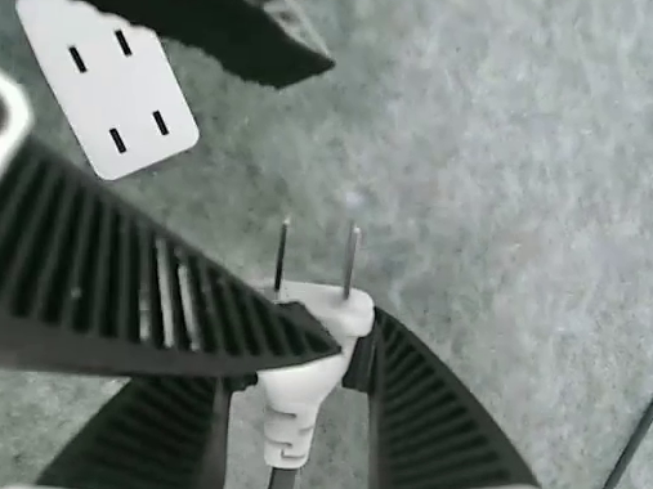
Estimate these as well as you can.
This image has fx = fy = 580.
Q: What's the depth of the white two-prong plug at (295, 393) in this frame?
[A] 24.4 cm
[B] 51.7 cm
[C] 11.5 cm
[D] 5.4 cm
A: [C] 11.5 cm
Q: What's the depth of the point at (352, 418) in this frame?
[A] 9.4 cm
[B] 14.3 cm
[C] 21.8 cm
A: [C] 21.8 cm
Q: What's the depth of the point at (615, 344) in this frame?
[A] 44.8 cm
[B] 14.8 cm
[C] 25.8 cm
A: [C] 25.8 cm
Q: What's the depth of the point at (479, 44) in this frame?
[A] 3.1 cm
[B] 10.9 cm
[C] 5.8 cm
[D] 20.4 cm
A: [D] 20.4 cm
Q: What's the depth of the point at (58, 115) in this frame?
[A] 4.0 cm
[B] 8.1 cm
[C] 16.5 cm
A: [C] 16.5 cm
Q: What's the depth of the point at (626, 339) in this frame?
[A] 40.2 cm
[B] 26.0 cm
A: [B] 26.0 cm
